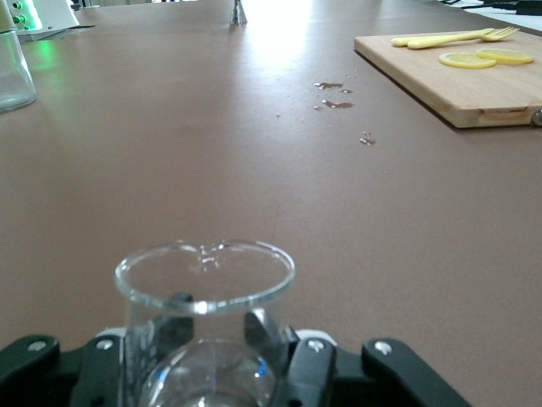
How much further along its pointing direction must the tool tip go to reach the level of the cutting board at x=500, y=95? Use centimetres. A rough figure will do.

about 18 cm

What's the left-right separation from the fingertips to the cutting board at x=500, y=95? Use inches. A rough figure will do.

right: 9 in

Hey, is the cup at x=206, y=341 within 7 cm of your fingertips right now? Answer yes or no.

yes

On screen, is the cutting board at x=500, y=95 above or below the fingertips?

above

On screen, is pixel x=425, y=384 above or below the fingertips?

below

